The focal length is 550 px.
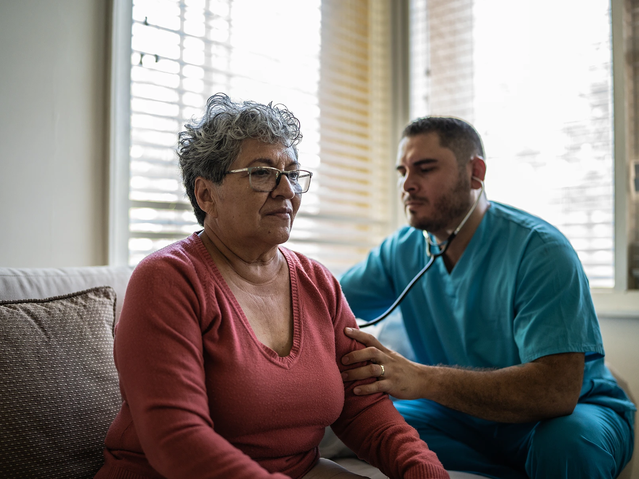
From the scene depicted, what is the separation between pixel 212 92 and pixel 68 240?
29.4 inches

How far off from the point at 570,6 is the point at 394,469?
1.92 metres

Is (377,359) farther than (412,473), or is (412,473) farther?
(377,359)

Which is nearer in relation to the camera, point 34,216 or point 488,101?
point 34,216

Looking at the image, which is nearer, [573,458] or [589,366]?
[573,458]

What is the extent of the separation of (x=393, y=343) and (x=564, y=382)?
58 centimetres

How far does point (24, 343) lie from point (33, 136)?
0.66 m

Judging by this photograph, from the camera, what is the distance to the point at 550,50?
2.18 meters

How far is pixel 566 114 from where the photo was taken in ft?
6.99

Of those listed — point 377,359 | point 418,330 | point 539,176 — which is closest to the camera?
point 377,359

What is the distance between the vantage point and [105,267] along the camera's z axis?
1.41 m

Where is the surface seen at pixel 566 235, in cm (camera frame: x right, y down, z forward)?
(95, -2, 212)

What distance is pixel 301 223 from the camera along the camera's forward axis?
225cm

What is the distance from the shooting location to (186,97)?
187cm

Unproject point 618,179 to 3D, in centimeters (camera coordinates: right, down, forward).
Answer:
(107, -21, 198)

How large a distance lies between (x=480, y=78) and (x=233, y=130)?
1.66 metres

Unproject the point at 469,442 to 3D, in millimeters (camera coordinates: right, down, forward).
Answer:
(424, 574, 1549)

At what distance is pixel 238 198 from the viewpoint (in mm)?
1084

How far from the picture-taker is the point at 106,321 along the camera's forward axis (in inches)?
48.4

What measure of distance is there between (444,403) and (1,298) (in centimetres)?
104

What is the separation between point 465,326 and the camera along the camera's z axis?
5.10 feet

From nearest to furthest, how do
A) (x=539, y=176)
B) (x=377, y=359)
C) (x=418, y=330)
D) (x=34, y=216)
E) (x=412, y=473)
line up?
(x=412, y=473)
(x=377, y=359)
(x=34, y=216)
(x=418, y=330)
(x=539, y=176)

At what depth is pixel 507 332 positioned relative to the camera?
4.86 feet
